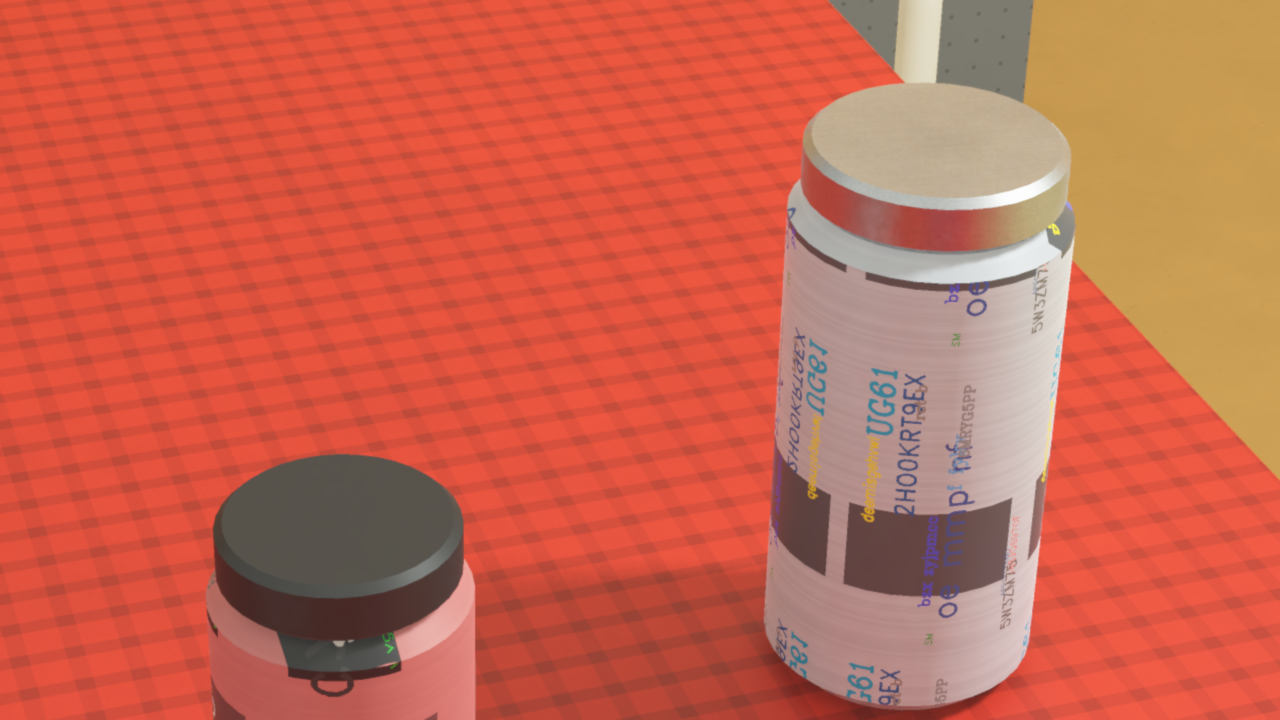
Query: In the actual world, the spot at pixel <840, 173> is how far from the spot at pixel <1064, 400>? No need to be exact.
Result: Around 22 centimeters.
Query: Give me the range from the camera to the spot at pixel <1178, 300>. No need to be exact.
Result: Around 218 centimeters.
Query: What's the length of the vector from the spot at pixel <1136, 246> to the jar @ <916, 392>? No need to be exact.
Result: Around 155 centimeters.
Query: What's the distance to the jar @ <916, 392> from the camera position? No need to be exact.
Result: Around 73 centimeters.
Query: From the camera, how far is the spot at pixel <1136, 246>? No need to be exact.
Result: Around 225 centimeters.
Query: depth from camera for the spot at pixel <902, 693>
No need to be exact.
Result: Around 77 centimeters.
